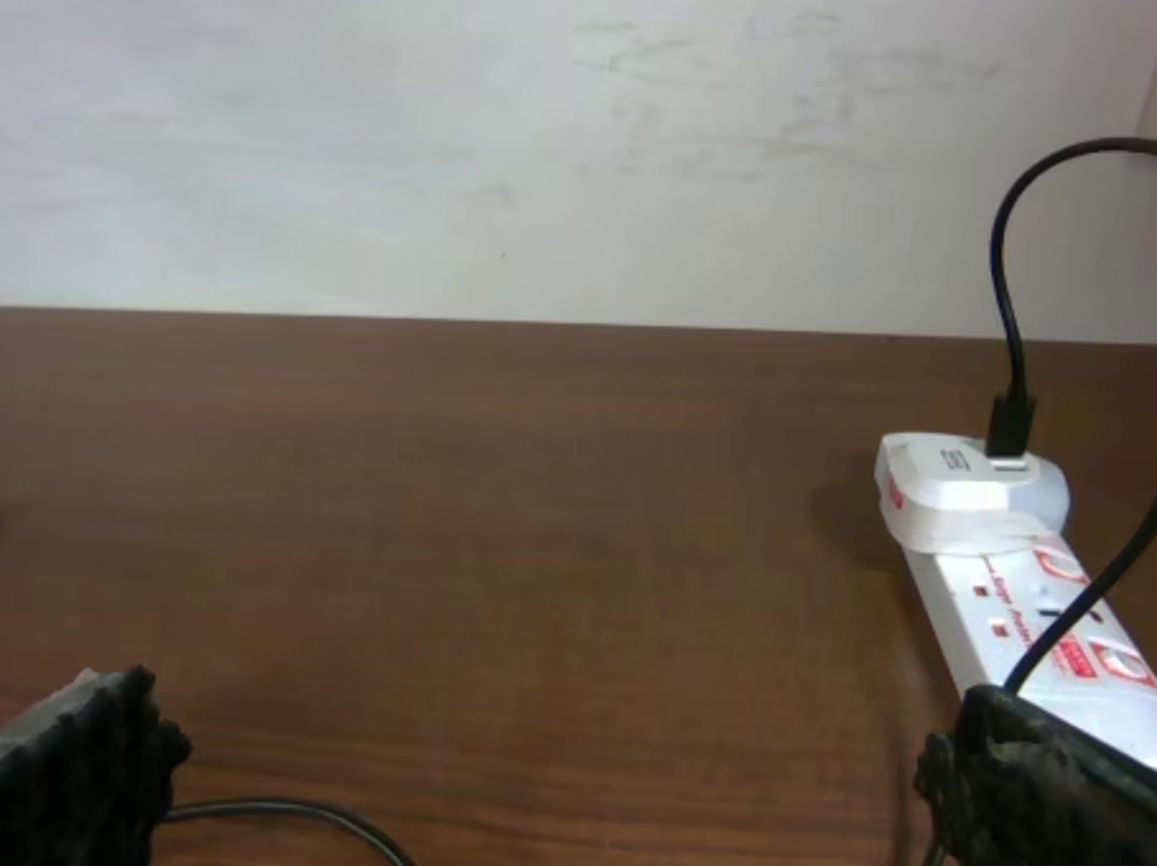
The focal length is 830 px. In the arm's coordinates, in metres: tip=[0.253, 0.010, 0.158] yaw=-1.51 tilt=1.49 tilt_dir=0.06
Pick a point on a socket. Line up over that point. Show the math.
Socket: pixel (1015, 571)
Going straight down, the gripper lands: below the picture
Error right in the picture ~ 0.186 m
Error up in the picture ~ 0.200 m
Picture right, in the arm's axes = (cos(yaw), sin(yaw)) = (cos(-1.51), sin(-1.51)) = (0.061, -0.998)
Picture up, in the arm's axes = (-sin(yaw), cos(yaw)) = (0.998, 0.061)
Move = error right * picture right + error up * picture up = 0.186 * (0.061, -0.998) + 0.200 * (0.998, 0.061) = (0.211, -0.173) m
Goal = tip + move = (0.253, 0.010) + (0.211, -0.173) = (0.464, -0.163) m
Length of the move = sqrt(0.211**2 + (-0.173)**2) = 0.273 m
Lined up before moving (within 0.02 m)? 0.273 >= 0.02, so no
